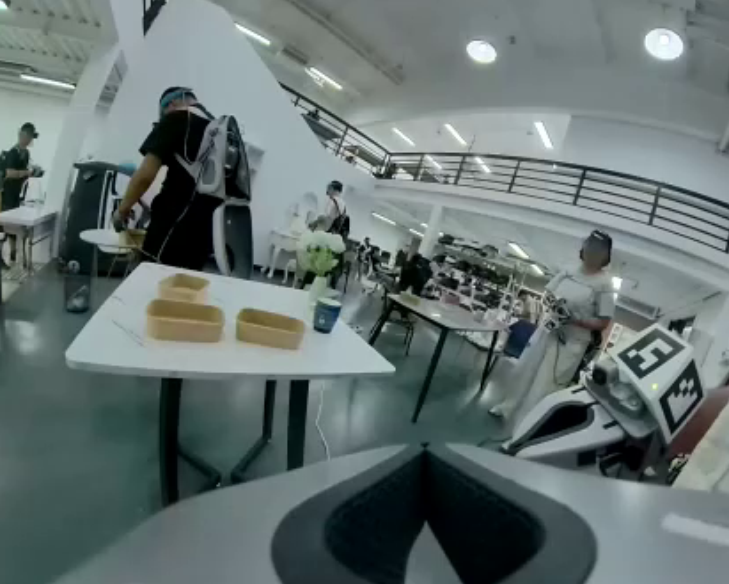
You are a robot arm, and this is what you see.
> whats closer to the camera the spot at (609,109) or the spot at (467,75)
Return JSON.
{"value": "spot at (609,109)"}
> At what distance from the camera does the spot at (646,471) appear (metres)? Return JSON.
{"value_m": 0.13}
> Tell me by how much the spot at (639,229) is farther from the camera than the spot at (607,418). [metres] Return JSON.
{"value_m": 2.36}
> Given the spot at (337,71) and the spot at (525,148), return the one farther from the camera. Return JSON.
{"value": "spot at (337,71)"}
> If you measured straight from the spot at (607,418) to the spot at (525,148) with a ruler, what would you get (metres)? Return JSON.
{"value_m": 5.68}
